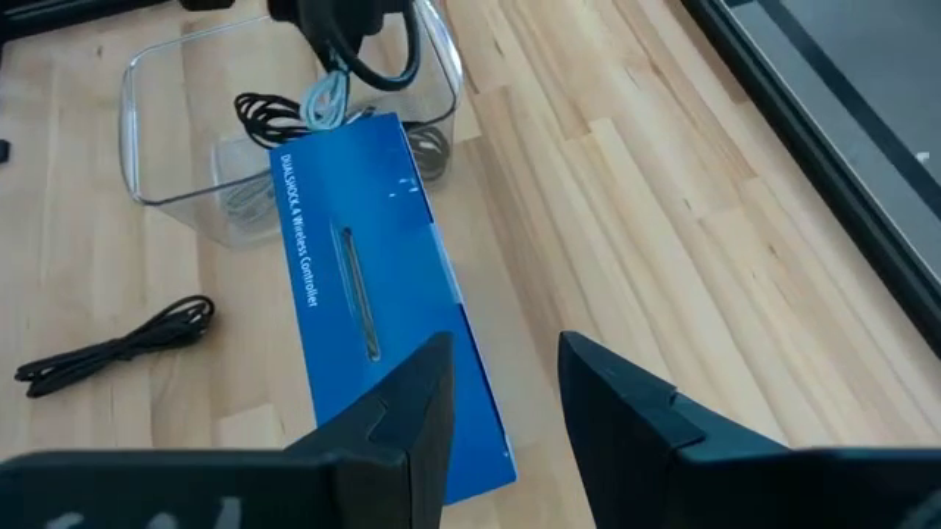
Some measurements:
Moving forward 5.7 cm along where it's aimed, does the hand stay short of the blue box located at (377, 294)? (Y/N)
Answer: Y
What lateral offset separates the blue box located at (377, 294) from the gripper's fingertips?
Answer: My estimate is 4.6 cm left.
